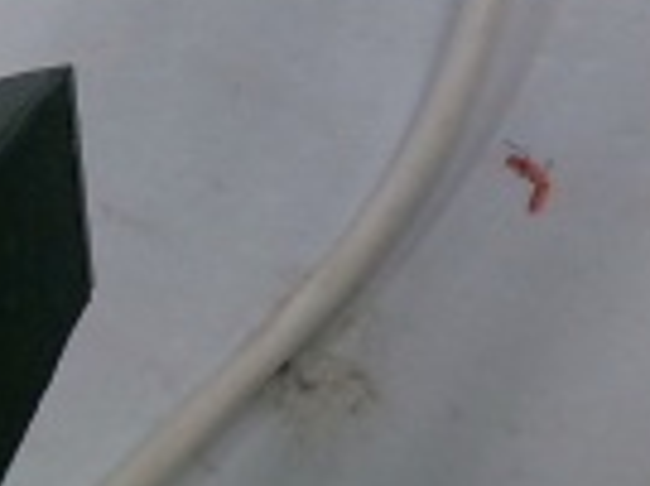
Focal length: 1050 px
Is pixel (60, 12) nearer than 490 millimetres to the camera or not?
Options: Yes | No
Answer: Yes
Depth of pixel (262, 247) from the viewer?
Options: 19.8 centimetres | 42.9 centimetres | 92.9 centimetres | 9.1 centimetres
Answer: 19.8 centimetres
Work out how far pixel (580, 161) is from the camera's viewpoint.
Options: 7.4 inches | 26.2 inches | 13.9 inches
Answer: 7.4 inches
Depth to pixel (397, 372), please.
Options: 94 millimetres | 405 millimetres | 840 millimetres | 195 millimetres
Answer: 195 millimetres
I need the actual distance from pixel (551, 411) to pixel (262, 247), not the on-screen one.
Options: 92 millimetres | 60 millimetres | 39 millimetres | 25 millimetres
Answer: 60 millimetres
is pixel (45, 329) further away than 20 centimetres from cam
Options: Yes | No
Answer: No
